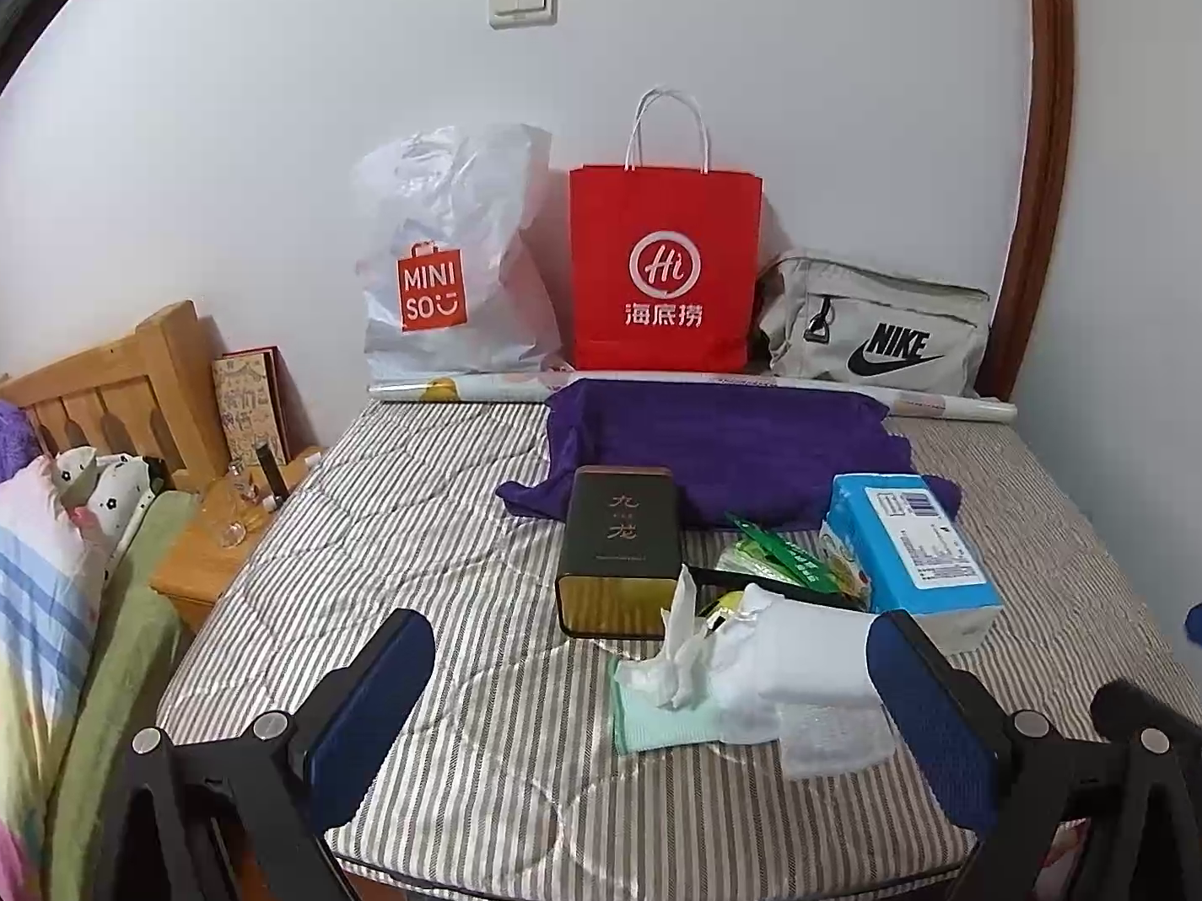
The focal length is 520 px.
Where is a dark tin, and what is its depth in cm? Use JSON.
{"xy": [619, 547], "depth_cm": 32.8}
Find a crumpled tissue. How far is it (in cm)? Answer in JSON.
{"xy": [682, 640], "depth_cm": 29.1}
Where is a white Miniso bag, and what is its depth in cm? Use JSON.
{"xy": [450, 260], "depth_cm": 52.4}
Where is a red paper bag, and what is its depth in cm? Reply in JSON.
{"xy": [665, 269], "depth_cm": 59.9}
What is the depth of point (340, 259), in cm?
65.2
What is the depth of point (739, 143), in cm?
60.2
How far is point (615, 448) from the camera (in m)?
0.53
